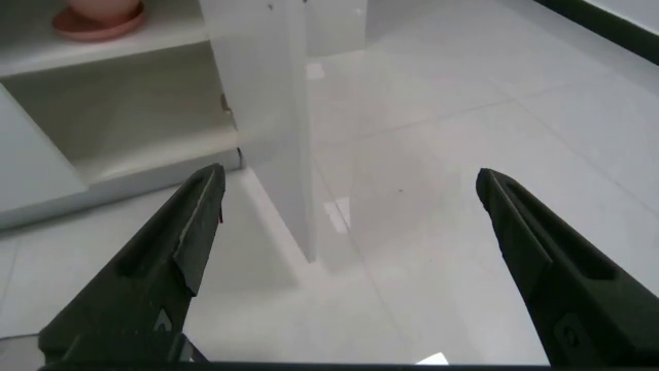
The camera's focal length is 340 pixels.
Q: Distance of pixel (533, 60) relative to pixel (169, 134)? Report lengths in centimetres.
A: 131.6 centimetres.
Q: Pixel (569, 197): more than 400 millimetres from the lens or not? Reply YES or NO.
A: YES.
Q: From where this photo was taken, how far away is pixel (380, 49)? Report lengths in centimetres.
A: 135.1 centimetres.
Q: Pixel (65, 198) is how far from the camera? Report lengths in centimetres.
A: 82.6 centimetres.
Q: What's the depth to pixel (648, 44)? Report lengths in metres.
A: 1.242 metres.
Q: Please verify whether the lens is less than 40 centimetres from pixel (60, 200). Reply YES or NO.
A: NO.
